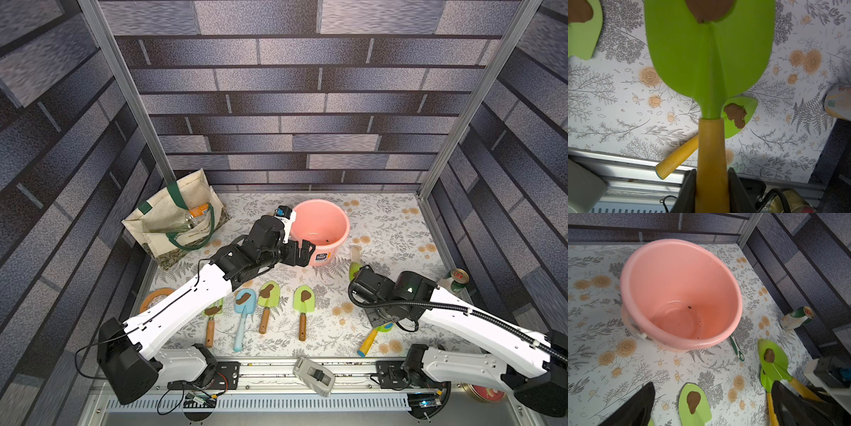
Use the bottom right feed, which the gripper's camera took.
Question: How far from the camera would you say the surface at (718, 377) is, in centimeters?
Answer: 35.2 cm.

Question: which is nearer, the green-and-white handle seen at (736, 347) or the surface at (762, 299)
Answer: The green-and-white handle seen at (736, 347).

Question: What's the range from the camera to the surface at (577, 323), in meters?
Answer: 0.284 m.

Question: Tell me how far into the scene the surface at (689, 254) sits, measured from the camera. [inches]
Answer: 10.4 in.

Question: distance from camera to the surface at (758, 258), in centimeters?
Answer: 68.9 cm.

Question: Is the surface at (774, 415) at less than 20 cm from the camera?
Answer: Nope.

